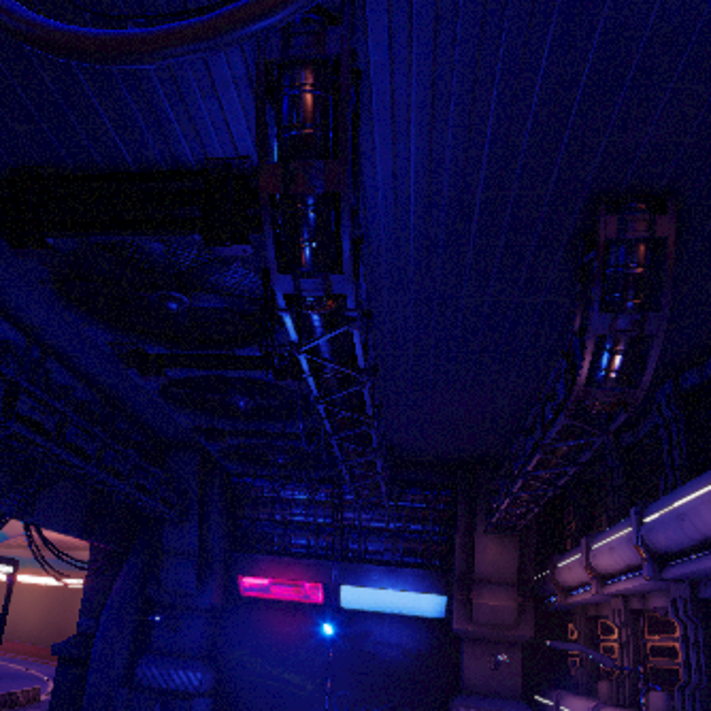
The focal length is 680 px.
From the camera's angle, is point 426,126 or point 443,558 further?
point 443,558

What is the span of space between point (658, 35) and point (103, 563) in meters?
30.1

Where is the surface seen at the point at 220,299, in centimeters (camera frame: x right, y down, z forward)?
(-270, -107, 1310)

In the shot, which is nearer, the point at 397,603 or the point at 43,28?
the point at 43,28

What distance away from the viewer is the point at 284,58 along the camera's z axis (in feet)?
26.5

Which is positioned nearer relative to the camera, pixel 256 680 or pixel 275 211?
pixel 275 211

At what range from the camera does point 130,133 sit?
33.9 ft

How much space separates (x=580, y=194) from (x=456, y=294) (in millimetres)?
3721

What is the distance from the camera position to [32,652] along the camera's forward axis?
218ft

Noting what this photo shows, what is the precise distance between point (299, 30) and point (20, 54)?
3961 mm

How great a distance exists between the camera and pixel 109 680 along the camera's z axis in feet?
85.0

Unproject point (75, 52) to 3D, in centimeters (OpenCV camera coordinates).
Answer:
(-166, -177, 392)

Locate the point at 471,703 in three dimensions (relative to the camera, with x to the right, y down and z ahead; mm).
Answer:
(4212, 13183, 25697)

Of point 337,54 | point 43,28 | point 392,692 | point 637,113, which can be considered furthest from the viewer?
point 392,692

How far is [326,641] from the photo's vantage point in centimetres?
2974

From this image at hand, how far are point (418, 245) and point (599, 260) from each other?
10.4 ft

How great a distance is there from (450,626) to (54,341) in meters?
20.2

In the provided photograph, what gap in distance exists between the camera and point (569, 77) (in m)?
9.34

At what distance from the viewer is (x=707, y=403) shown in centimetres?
1663

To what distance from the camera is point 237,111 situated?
32.5 feet

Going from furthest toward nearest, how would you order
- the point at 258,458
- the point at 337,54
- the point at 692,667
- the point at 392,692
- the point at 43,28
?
the point at 392,692
the point at 258,458
the point at 692,667
the point at 337,54
the point at 43,28

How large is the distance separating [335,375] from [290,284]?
311 centimetres

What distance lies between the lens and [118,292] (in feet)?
42.7
